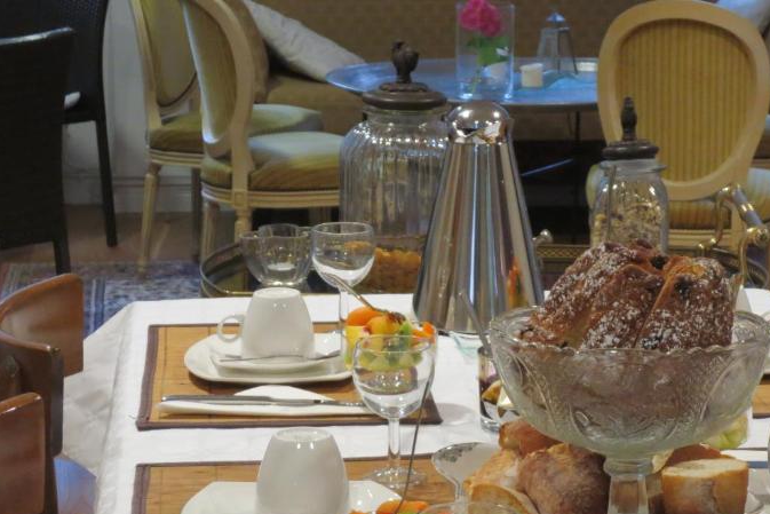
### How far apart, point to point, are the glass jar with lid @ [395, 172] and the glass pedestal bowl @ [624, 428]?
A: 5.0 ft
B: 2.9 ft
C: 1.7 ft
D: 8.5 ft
A

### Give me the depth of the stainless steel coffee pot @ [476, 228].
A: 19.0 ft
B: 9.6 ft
B

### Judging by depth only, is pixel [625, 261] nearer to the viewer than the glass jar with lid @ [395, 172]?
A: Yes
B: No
A

